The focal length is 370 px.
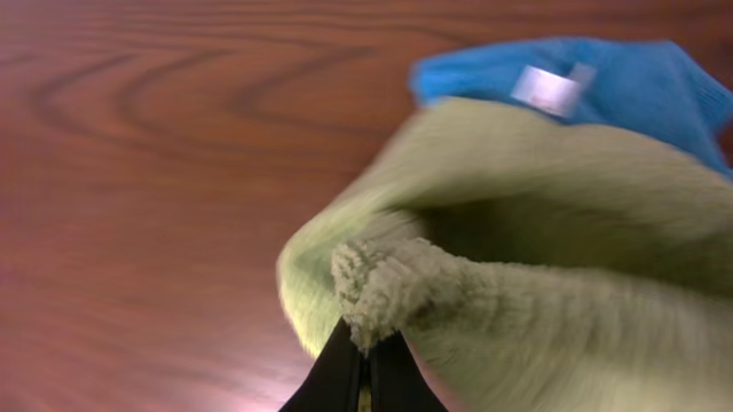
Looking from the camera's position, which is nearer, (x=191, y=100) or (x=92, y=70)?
(x=191, y=100)

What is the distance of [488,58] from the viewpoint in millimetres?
209

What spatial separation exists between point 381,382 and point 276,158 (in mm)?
215

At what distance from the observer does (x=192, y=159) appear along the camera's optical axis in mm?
272

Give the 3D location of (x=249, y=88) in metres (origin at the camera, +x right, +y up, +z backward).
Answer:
(-0.083, 0.084, -0.271)

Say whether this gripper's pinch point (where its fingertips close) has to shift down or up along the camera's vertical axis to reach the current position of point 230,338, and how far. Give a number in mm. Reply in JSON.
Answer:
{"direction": "down", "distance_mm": 53}

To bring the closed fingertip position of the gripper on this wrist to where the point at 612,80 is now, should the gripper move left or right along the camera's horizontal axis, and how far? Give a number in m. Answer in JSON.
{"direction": "right", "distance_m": 0.125}

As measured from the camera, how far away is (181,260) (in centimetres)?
26.1

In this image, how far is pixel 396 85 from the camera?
0.802ft

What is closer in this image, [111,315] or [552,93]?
[552,93]

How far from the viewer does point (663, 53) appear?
0.182m

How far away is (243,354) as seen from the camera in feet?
0.785

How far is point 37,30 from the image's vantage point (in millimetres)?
332

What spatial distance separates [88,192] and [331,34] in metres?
0.225

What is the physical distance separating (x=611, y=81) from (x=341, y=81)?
0.515ft

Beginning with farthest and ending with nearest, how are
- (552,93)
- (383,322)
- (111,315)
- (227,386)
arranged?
(111,315)
(227,386)
(552,93)
(383,322)

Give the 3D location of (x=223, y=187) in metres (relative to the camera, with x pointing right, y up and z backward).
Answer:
(-0.098, 0.012, -0.262)

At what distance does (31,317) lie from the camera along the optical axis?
28.3cm

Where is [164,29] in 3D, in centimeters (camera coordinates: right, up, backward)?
(-16.1, 14.2, -29.8)

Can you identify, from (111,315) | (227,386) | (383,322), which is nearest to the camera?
(383,322)

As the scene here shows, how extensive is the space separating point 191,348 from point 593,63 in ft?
0.969

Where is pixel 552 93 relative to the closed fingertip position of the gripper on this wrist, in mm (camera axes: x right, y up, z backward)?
(93, 89, -85)

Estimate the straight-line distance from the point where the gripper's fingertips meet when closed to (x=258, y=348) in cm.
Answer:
16.8

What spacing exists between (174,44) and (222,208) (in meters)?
0.145

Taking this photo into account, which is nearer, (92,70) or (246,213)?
(246,213)

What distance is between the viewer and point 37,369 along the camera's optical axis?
274 mm

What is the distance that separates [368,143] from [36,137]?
28.9 cm
